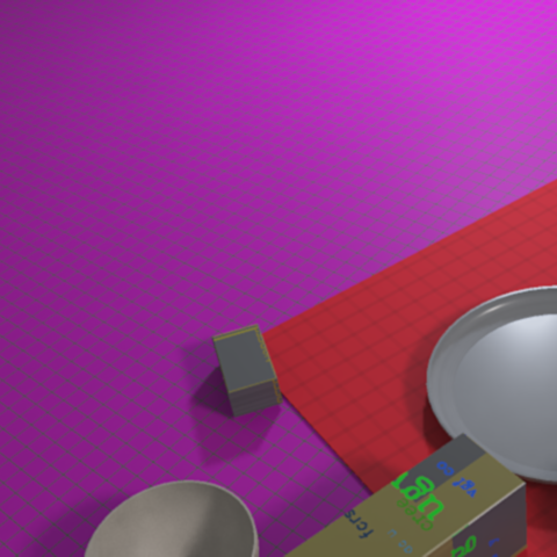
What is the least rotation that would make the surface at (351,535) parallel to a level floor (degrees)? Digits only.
0
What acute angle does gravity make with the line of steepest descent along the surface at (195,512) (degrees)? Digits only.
27
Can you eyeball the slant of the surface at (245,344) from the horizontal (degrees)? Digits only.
0
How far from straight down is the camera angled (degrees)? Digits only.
52
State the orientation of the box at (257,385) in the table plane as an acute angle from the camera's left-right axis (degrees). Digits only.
76
